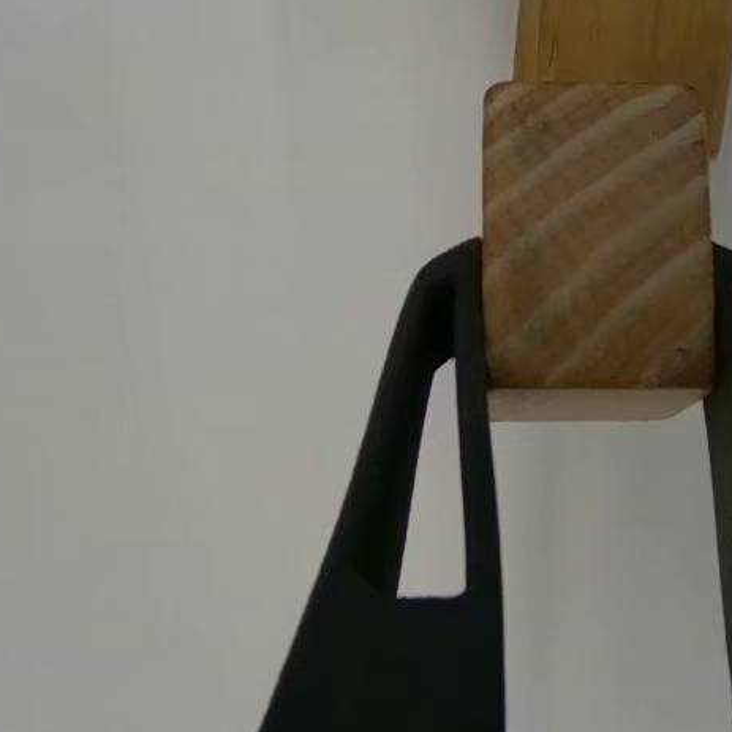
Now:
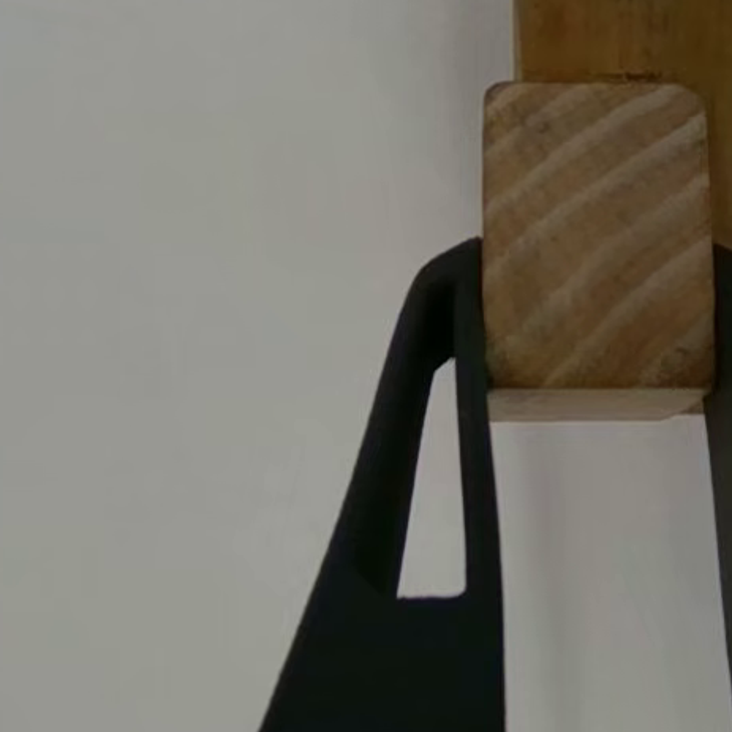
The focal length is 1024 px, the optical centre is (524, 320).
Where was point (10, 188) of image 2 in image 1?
out of view
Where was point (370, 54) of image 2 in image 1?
out of view
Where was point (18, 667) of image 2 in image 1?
out of view
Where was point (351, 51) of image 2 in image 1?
out of view
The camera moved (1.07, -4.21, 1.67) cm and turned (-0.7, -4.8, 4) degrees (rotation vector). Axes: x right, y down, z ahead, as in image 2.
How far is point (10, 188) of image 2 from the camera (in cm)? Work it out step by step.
Match in image 1: out of view, so can't triangulate
Depth ≈ 18.9 cm
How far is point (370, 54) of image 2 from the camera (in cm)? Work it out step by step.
Match in image 1: out of view, so can't triangulate
Depth ≈ 16.7 cm
